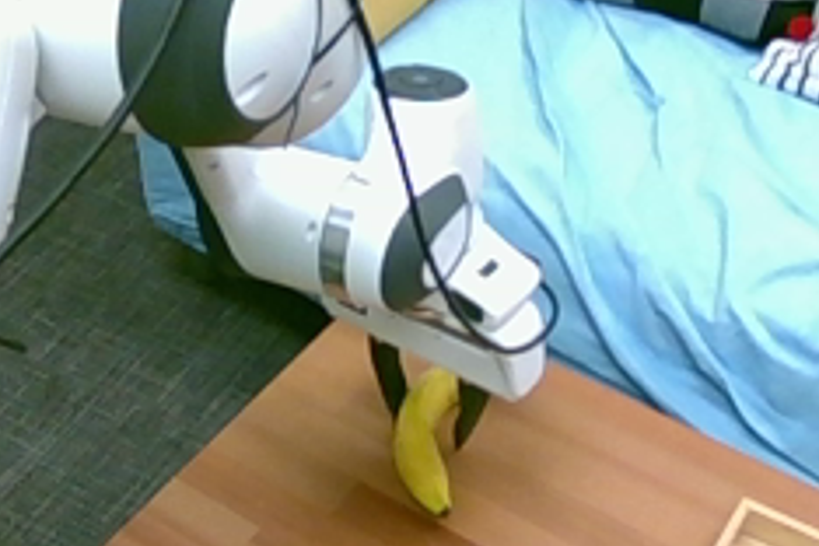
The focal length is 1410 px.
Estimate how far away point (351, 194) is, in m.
0.948
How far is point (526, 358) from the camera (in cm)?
108.5
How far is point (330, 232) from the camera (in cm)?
94.6
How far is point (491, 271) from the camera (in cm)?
106.0
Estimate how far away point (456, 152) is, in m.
0.979
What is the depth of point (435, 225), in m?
0.939
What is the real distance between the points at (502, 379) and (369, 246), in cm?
21.4
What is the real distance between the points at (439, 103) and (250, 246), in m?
0.163
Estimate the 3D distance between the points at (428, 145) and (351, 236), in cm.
8.5
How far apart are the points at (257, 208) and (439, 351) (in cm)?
23.9
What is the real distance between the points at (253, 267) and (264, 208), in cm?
4.6
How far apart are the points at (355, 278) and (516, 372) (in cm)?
19.1
